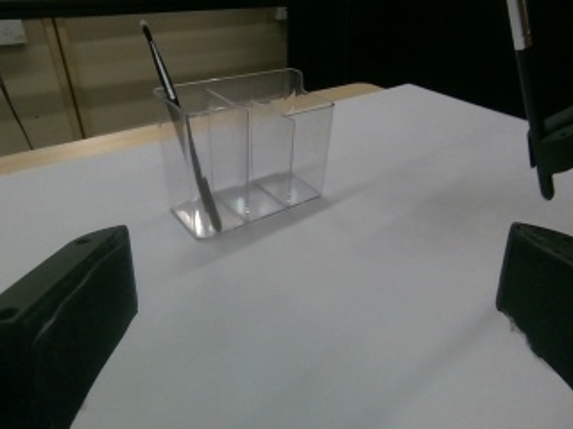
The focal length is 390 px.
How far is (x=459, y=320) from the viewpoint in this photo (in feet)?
0.797

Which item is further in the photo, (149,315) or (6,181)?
(6,181)

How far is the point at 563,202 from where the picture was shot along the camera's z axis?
14.47 inches

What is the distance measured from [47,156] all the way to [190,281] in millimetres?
306

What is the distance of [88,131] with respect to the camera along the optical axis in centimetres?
142.8

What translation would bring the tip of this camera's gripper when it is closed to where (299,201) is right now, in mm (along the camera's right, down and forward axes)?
(4, -19, 225)

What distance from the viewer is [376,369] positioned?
0.211m

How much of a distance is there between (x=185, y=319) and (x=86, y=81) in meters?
1.393

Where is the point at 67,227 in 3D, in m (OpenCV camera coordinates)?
(-0.171, 0.010, 0.298)

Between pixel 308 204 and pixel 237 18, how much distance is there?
1533 mm

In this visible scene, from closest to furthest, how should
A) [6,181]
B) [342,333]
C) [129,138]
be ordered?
1. [342,333]
2. [6,181]
3. [129,138]

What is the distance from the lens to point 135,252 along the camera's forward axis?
0.278 metres

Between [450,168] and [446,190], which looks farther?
[450,168]

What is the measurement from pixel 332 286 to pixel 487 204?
192mm

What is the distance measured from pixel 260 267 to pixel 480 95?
1.068 m

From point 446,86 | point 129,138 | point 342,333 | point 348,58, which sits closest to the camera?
point 342,333

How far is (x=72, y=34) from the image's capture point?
1.255 meters

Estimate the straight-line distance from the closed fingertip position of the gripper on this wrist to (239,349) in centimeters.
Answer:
12.8

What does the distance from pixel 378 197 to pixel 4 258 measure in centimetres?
30.1

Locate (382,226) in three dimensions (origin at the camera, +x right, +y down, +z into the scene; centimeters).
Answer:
(7.9, 1.0, 32.3)

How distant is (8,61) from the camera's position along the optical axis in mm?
1159

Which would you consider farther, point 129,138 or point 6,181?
point 129,138

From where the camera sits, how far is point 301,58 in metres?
1.413

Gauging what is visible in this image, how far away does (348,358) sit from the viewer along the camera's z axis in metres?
0.215

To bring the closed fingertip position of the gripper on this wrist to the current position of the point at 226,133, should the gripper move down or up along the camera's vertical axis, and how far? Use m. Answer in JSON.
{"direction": "up", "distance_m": 0.061}

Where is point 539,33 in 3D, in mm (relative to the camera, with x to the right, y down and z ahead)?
(606, -435, 935)

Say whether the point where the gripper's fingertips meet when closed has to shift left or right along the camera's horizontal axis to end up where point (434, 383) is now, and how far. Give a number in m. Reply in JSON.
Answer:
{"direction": "right", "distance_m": 0.071}
